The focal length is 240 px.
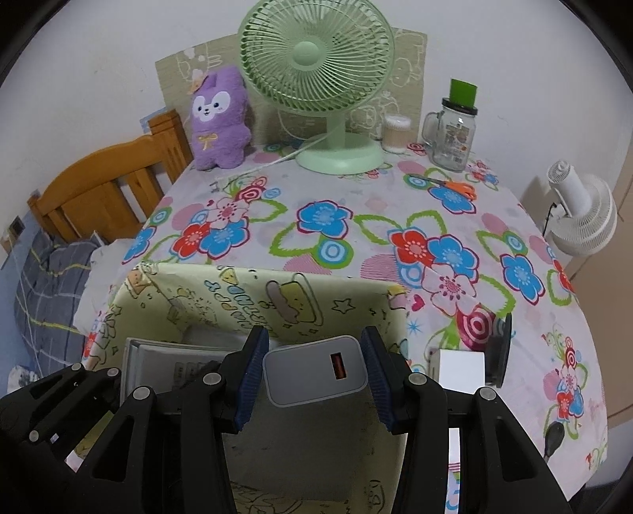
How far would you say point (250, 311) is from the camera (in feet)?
0.559

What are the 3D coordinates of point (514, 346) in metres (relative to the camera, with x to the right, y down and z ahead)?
(0.216, 0.081, 0.187)

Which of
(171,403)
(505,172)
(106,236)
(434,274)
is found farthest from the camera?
(106,236)

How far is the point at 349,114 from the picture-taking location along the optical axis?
0.468m

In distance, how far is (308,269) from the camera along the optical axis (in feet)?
0.885

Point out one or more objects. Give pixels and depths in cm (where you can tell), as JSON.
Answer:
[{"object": "glass jar mug", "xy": [453, 137]}, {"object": "purple plush toy", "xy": [220, 123], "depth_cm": 38.5}, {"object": "dark round disc", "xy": [503, 348], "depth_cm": 15.6}, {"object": "white fan", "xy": [582, 214]}, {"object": "small white block", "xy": [461, 366], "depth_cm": 16.5}, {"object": "grey USB charger", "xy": [315, 370], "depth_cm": 10.6}]

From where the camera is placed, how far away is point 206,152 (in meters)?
0.420

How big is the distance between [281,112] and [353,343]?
1.748ft

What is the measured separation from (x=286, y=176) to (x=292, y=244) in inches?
6.97

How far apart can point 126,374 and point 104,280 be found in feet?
1.468

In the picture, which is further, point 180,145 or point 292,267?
point 180,145

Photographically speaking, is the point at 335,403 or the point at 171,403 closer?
the point at 171,403

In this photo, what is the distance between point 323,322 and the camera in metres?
0.164

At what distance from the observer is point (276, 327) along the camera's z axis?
0.178 m

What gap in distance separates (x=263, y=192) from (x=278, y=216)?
0.077 m

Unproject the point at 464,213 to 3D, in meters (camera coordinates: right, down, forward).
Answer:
(0.234, -0.090, 0.323)

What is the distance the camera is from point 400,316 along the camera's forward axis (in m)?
0.122

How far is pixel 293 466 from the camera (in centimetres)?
14.1
